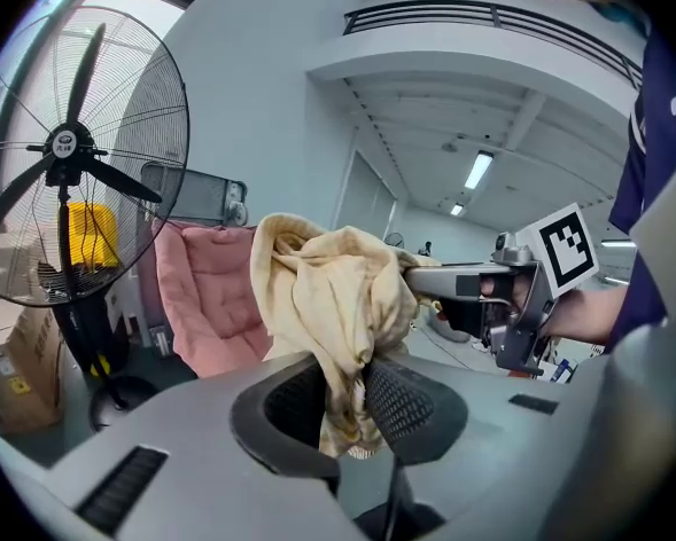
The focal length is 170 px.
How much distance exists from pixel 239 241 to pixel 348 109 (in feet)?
7.75

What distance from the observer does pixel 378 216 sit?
452.1 cm

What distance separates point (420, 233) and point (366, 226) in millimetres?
2143

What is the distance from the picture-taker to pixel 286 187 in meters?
1.66

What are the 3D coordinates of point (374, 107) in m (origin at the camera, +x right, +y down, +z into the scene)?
(0.491, -2.279, 1.827)

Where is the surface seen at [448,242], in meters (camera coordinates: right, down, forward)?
(3.365, -0.850, 4.706)

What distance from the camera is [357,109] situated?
1.88m

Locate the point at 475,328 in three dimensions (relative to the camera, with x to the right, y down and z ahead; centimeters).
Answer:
(13.7, 5.9, 14.1)

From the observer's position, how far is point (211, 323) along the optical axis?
25.85 inches

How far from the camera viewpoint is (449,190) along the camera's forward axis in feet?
12.59

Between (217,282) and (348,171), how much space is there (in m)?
2.41

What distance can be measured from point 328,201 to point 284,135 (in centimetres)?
112.1

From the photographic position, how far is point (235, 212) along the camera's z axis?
103.3cm

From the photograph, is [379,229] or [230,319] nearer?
[230,319]

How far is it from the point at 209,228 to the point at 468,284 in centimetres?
97.7

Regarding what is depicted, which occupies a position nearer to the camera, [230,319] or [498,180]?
[230,319]

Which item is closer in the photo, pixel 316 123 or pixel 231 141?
pixel 231 141

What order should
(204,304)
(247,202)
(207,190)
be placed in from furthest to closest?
(247,202) > (207,190) > (204,304)

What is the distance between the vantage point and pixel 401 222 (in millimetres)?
5286

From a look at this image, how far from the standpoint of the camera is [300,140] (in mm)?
1537

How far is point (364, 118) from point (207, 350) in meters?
3.14

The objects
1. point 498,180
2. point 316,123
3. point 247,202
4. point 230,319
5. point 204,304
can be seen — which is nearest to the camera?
point 204,304

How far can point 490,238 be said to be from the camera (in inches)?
163.52
